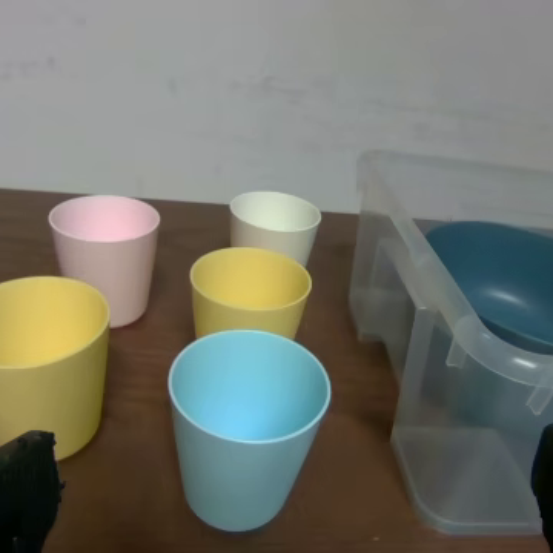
Input: If you nudge a selection box from the blue cup at 249,383 to the ribbed yellow cup at 28,329 on this image using arrow keys, do you press right or left?
Output: left
Input: Which side of the blue cup at 249,383 is the inner side, facing the ribbed yellow cup at 28,329, in the image, right or left?
Output: left
